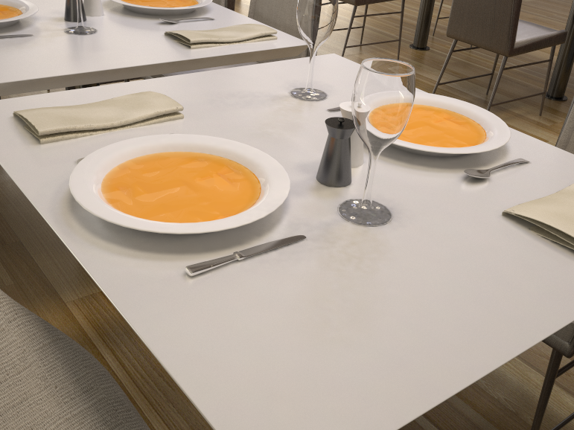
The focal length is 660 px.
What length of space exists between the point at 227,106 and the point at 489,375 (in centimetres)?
107

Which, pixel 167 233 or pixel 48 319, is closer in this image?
pixel 167 233

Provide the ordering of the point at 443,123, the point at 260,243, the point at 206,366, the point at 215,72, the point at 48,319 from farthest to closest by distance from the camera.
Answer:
the point at 48,319 > the point at 215,72 > the point at 443,123 > the point at 260,243 > the point at 206,366

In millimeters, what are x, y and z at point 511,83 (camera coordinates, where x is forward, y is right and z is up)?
(4221, 1448, 849)

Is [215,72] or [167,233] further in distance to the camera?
[215,72]

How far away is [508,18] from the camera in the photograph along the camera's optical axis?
3.18m

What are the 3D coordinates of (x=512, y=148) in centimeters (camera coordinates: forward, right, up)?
(127, 44, 13)

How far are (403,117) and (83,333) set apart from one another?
1.28m

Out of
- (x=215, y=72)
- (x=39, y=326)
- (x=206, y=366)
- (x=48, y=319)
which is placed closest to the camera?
(x=206, y=366)

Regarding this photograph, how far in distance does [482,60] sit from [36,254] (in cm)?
355

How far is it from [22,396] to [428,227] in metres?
0.64

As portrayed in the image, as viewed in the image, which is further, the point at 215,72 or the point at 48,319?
the point at 48,319

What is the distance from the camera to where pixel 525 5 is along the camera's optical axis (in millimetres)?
6607

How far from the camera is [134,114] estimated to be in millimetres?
1213

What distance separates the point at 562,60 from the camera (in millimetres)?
3899

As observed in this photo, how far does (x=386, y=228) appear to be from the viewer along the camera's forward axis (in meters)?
0.96

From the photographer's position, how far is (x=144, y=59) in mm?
1567

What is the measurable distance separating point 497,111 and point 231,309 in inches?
129

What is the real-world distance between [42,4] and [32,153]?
3.47 ft

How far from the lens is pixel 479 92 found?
13.1 feet

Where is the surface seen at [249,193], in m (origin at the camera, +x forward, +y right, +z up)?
(0.98, -0.06, 0.03)

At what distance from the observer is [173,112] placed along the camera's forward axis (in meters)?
1.27

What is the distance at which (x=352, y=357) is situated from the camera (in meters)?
0.72
